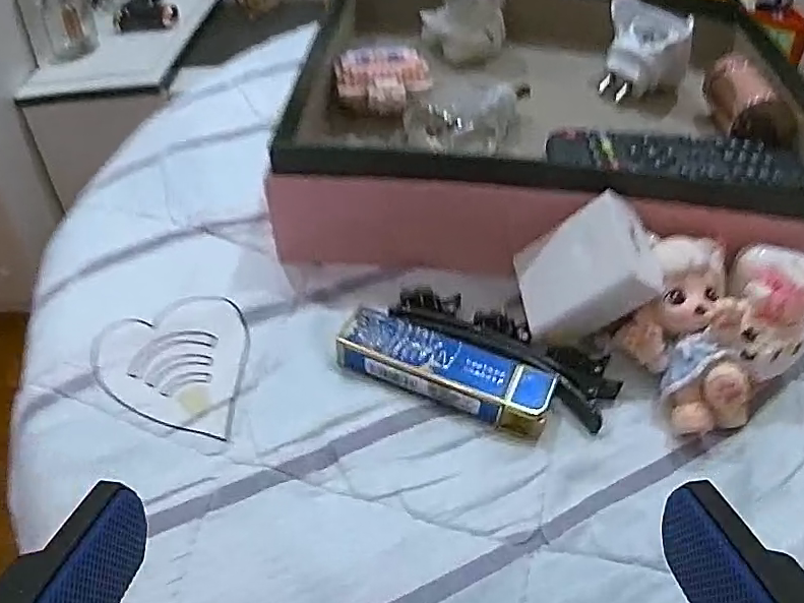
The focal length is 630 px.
I'd like the distance from the camera to the small doll. In millimeters, please.
212
I'd like the distance from the camera to the round quilted table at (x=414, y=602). In millimeters, please.
176
I'd like the distance from the camera to the blue tin. In millimeters, please.
221
I'd like the distance from the camera to the remote control. In millimeters, please.
296
I'd like the distance from the camera to the wall plug. In millimeters, please.
345
I'd like the distance from the camera to the copper-coloured cylinder. In millimeters, please.
301
